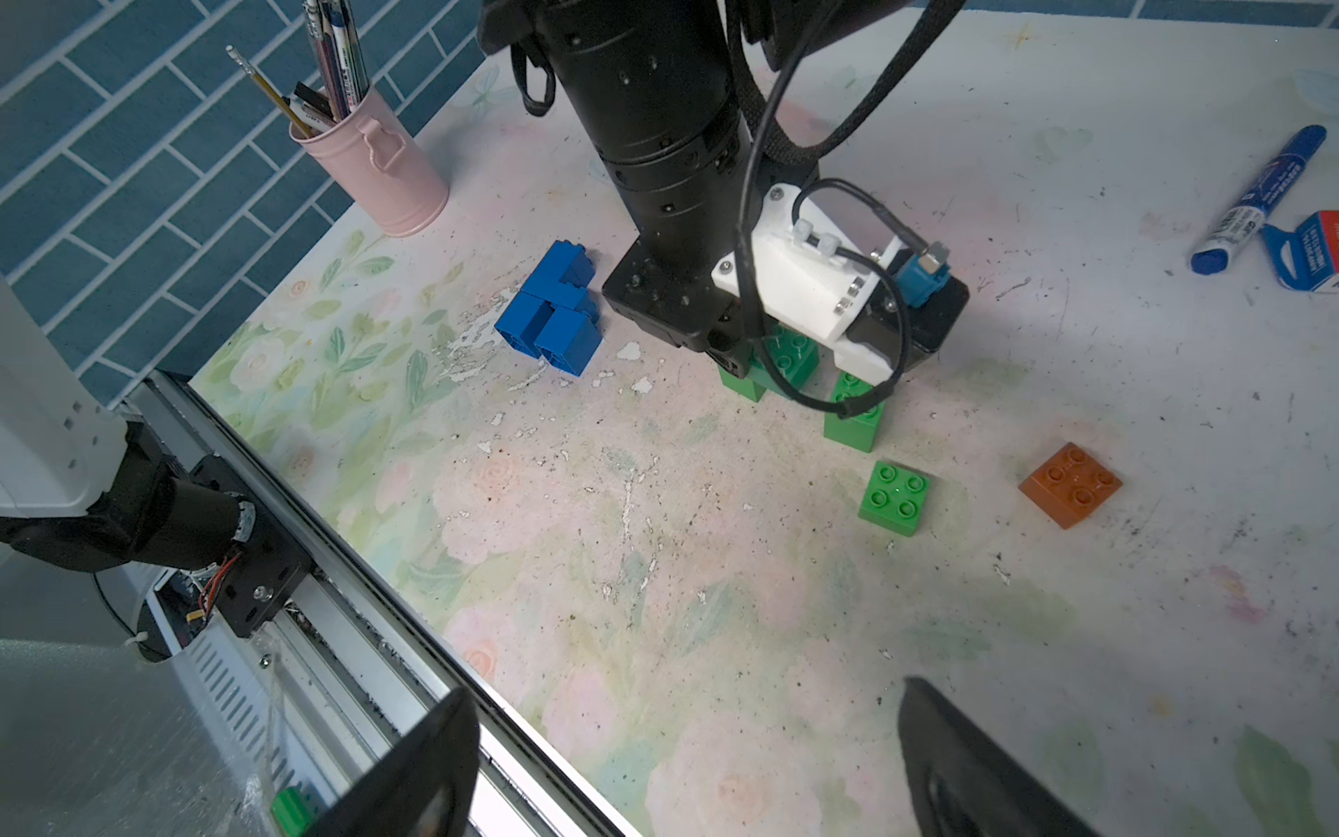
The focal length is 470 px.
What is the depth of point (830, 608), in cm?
28.0
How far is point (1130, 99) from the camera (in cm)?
36.3
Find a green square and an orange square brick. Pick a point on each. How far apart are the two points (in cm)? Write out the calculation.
Green square: at (895, 492), depth ~ 27.9 cm
Orange square brick: at (1071, 483), depth ~ 25.7 cm
Difference across the image ~ 8.7 cm
Depth difference = 27.9 - 25.7 = 2.2 cm
Total distance = sqrt(difference across the image**2 + depth difference**2) = sqrt(8.7**2 + 2.2**2) = 9.0 cm
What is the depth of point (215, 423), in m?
0.509
